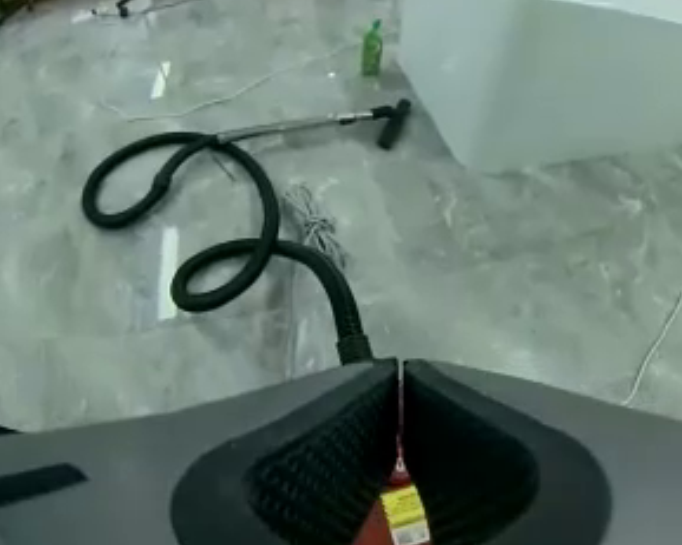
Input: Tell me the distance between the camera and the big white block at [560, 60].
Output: About 678 millimeters.
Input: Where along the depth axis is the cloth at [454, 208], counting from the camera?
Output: I can't spot any cloth.
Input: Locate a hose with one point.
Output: [270, 218]
